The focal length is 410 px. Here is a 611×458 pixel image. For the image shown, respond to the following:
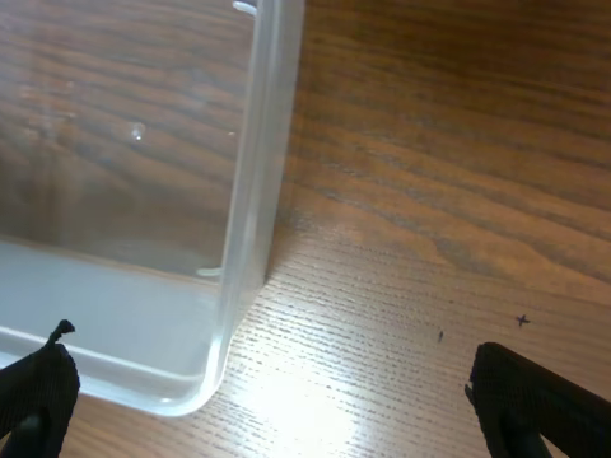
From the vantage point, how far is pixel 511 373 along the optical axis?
0.084 meters

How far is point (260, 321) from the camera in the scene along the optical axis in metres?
0.231

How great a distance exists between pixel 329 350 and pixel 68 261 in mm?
168

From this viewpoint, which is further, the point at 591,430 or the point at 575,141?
the point at 575,141

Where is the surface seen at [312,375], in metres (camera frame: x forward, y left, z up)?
(0.231, -0.003, -0.082)

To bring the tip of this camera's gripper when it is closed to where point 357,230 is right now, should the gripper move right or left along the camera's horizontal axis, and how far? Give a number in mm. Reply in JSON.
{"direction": "right", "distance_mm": 35}

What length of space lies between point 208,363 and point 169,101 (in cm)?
15.2

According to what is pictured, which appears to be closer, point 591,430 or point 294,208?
point 591,430

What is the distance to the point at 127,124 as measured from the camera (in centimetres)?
22.9

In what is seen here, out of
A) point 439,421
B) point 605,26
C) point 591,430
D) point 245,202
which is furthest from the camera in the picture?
point 439,421

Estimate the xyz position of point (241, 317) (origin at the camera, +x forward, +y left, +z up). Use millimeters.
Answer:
(233, 37, -50)

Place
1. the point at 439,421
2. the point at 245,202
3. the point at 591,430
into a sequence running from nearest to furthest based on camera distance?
1. the point at 591,430
2. the point at 245,202
3. the point at 439,421

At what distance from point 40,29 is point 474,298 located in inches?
11.28

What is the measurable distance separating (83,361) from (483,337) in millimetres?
184

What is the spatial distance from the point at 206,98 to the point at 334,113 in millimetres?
70

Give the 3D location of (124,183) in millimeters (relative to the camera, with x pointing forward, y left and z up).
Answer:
(234, 107, 27)

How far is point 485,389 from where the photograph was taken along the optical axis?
0.093 metres

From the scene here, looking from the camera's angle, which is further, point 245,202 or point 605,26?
point 605,26

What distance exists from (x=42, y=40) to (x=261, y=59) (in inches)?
5.42

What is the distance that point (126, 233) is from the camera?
9.36 inches

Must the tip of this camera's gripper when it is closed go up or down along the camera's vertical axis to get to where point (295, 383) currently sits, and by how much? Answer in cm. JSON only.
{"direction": "down", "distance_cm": 5.3}

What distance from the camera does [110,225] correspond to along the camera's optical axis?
0.784ft

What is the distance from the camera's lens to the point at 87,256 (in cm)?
24.4

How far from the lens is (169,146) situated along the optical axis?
227mm

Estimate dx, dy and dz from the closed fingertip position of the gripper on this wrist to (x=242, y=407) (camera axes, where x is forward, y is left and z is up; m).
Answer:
(0.145, 0.029, -0.070)

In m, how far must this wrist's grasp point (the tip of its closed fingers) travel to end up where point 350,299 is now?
0.132

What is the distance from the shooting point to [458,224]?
0.687 ft
